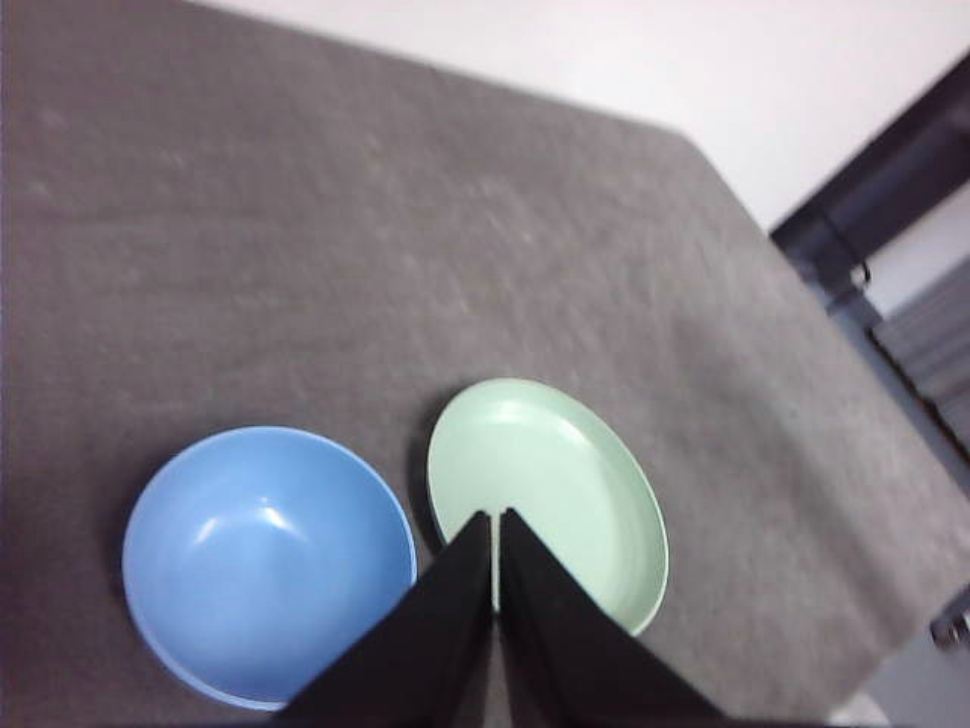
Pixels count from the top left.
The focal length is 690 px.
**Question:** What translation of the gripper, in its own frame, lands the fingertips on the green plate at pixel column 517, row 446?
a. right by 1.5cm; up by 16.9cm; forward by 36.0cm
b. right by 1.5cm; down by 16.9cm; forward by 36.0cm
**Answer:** b

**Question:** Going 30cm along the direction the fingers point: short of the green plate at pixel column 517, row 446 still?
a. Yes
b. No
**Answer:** a

